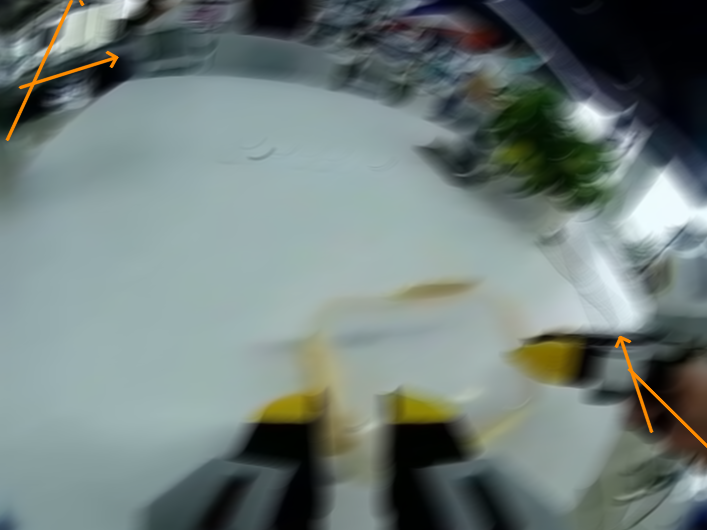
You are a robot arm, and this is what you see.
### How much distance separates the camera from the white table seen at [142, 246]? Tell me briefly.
It's about 20.1 cm away.

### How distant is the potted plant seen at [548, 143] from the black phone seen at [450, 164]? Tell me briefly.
About 24.2 cm apart.

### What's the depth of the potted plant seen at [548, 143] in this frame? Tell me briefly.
Around 42.2 cm.

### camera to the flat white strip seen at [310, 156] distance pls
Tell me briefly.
It's about 39.6 cm away.

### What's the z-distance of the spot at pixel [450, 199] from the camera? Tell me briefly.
46.7 cm from the camera.

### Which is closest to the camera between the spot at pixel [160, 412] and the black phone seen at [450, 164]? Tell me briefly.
The spot at pixel [160, 412] is closer to the camera.

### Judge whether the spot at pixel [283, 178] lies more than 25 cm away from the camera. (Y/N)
Y

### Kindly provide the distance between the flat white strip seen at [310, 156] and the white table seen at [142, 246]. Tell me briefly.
Around 27.9 cm, point to point.

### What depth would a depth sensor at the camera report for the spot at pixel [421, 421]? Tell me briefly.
The camera is 8.4 cm from the spot at pixel [421, 421].

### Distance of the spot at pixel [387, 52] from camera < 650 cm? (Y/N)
Y

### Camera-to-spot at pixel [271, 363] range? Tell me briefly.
About 18.5 cm.

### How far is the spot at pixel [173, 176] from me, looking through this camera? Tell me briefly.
I'd estimate 27.3 cm.

